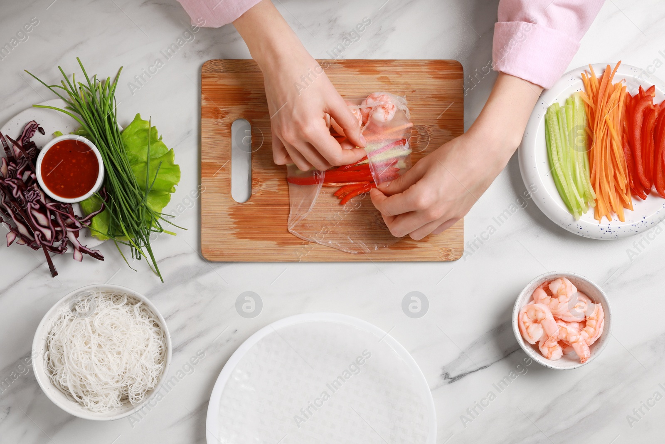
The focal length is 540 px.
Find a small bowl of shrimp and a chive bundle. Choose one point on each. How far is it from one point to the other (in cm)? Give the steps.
Small bowl of shrimp: at (562, 320), depth ≈ 63.5 cm
Chive bundle: at (116, 163), depth ≈ 61.5 cm
Offset in the image plane ≈ 54.4 cm
Depth offset = 63.5 − 61.5 = 2.0 cm
Straight-line distance = √(offset in the image plane² + depth offset²) = √(54.4² + 2.0²) = 54.4 cm
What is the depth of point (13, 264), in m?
0.667
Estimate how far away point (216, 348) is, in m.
0.667
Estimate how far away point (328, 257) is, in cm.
66.1
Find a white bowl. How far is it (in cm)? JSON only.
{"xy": [61, 395], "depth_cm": 60.9}
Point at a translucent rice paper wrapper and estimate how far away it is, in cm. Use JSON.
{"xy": [359, 209], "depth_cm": 66.5}
